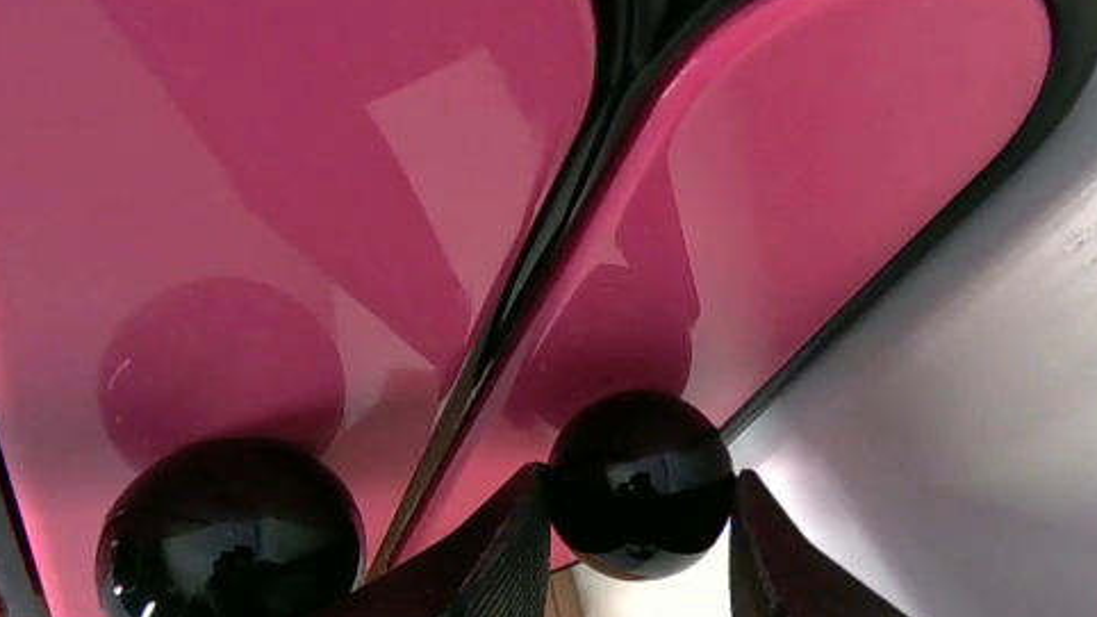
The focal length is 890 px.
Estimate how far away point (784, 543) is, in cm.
10.7
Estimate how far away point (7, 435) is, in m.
0.099
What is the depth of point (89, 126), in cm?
6.9
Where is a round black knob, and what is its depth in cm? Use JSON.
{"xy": [642, 479], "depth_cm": 13.1}
